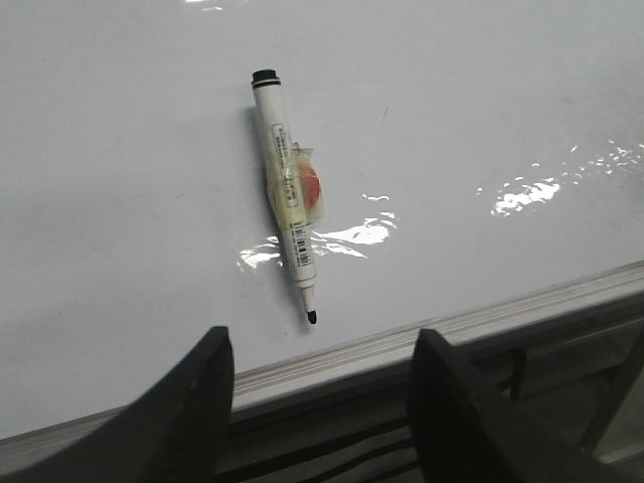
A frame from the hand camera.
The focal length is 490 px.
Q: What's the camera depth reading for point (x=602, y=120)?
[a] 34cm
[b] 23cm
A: [a] 34cm
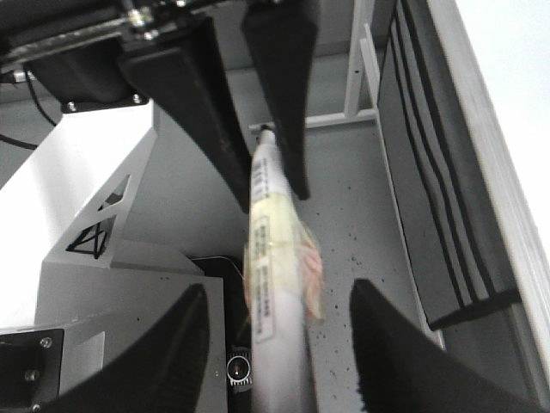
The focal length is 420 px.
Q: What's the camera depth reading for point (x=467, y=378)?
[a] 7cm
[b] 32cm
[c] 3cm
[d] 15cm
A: [a] 7cm
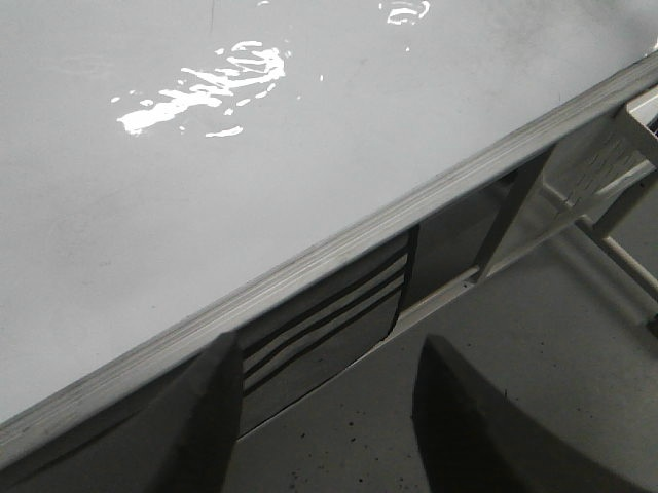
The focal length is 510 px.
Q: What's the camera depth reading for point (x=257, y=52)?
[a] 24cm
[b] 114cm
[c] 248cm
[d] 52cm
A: [a] 24cm
